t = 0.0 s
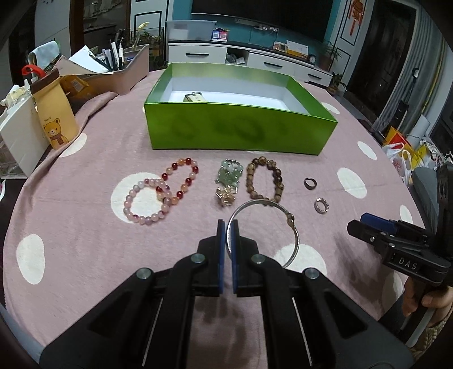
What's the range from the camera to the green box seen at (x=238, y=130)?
22.1 cm
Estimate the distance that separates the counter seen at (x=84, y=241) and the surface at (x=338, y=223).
31.1 cm
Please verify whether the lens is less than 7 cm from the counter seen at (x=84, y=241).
no
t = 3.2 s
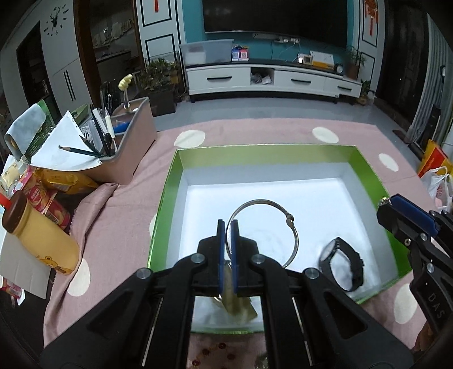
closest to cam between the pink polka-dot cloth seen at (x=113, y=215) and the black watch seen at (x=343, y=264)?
the black watch
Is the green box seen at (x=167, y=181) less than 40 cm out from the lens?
yes
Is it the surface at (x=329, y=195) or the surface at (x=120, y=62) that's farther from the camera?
the surface at (x=120, y=62)
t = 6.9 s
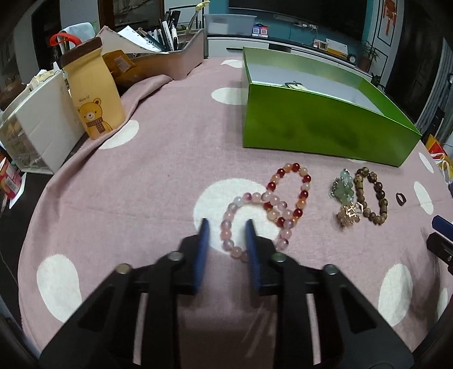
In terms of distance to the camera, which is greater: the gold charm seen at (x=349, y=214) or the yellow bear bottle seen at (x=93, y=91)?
the yellow bear bottle
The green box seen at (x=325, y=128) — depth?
15.2 cm
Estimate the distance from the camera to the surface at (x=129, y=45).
19.3 cm
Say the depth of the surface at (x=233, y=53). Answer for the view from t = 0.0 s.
154.1 cm
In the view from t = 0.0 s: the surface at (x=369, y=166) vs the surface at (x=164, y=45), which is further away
the surface at (x=164, y=45)
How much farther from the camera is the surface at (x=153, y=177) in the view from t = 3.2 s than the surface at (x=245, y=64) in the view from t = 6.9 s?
13.1 cm
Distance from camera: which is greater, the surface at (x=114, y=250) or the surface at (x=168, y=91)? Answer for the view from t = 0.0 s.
the surface at (x=168, y=91)
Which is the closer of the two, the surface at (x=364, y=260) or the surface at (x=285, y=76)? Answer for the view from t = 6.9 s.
the surface at (x=364, y=260)
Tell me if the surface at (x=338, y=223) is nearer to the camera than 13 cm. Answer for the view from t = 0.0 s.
no
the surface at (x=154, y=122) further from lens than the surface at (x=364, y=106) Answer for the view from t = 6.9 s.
no
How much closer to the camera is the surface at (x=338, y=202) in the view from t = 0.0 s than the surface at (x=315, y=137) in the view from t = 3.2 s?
14.6 cm
